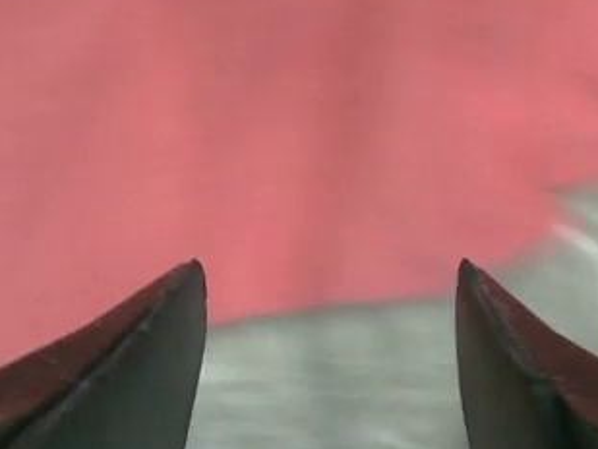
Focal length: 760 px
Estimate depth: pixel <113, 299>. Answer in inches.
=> 10.2in
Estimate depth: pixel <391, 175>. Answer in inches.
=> 10.6in
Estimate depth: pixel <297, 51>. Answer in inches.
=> 10.2in
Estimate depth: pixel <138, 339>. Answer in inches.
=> 4.2in
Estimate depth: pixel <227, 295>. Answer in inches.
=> 10.4in
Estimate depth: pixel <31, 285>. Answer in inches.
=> 10.1in
